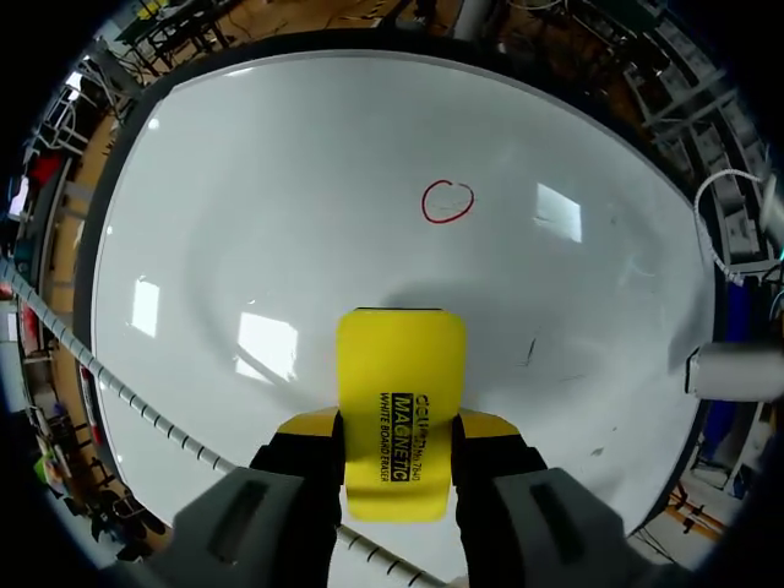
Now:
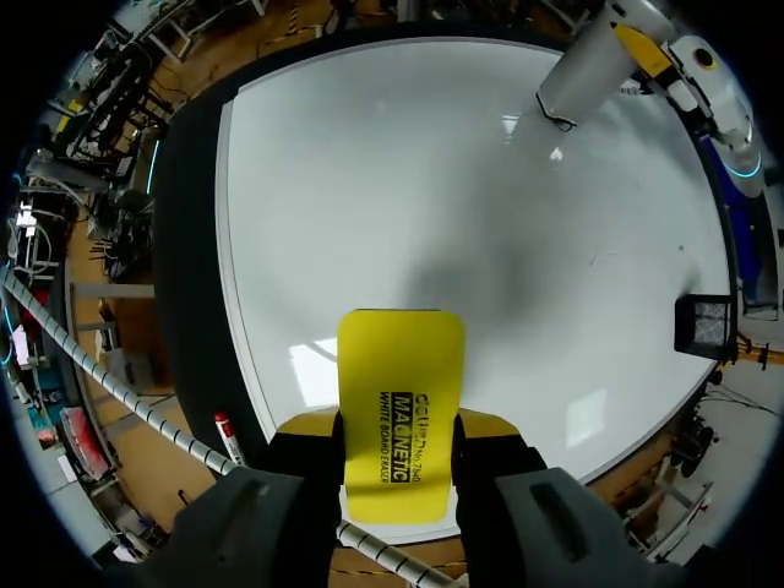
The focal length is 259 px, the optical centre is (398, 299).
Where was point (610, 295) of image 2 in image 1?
hidden
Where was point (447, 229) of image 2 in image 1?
[184, 318]
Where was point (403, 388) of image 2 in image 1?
moved
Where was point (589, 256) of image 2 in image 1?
hidden
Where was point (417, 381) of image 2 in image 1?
moved
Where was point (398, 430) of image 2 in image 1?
moved
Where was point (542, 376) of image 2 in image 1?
hidden
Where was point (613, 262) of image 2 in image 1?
hidden
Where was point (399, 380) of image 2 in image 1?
moved
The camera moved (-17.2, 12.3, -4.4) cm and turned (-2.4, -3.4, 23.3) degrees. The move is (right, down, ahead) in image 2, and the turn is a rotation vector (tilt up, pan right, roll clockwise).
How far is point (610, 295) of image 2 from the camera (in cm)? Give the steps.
Same point in image 1: hidden, so can't triangulate
Estimated depth: about 19.4 cm
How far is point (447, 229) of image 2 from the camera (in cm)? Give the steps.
Same point in image 1: (184, 318)
Lens distortion: too large to triangulate
Estimated depth: about 19.7 cm
